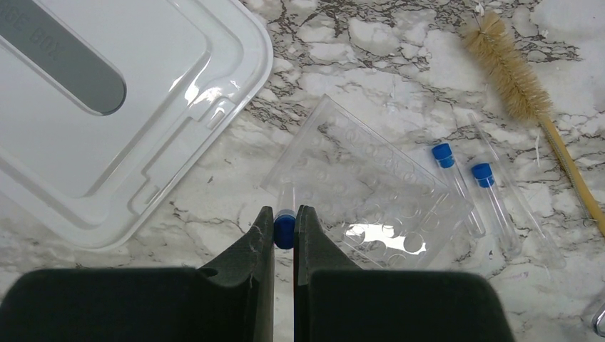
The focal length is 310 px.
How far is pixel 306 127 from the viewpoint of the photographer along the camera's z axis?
0.24 m

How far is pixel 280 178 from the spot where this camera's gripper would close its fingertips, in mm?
94

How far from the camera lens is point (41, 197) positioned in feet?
0.72

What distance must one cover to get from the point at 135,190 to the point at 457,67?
25.7 cm

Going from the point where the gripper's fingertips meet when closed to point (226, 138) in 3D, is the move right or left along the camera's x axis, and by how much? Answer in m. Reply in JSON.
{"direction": "left", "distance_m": 0.053}

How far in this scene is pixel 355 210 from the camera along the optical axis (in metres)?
0.25

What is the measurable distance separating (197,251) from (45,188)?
11.6 cm

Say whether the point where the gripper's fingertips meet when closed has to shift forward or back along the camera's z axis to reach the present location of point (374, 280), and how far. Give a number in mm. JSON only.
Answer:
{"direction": "back", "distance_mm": 115}

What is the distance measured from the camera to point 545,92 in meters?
0.22

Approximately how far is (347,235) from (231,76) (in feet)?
0.49

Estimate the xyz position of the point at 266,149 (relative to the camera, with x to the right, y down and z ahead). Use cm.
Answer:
(-3.0, -1.9, 23.7)

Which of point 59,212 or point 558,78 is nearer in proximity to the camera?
point 59,212

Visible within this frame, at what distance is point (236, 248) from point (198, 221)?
0.535 ft

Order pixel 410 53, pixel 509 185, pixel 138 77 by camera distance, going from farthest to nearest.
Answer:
pixel 509 185, pixel 410 53, pixel 138 77

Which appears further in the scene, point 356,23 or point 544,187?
point 544,187

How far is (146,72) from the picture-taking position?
8.25 inches

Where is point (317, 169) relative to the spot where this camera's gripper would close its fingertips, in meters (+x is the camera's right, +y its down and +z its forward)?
(0.017, -0.023, 0.092)

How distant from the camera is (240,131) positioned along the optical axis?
23.4 cm

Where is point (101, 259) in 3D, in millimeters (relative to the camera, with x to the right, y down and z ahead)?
(-162, 68, 244)

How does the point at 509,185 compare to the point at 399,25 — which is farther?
the point at 509,185

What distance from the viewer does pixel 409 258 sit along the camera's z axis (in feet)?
0.84

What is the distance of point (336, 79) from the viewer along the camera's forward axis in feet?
0.76

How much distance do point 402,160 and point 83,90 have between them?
23.6cm

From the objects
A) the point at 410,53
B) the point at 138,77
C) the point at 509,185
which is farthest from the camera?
the point at 509,185

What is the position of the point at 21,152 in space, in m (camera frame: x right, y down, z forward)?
(-0.198, -0.016, 0.214)

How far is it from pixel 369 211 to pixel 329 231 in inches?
1.38

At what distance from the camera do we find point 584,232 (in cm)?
26.3
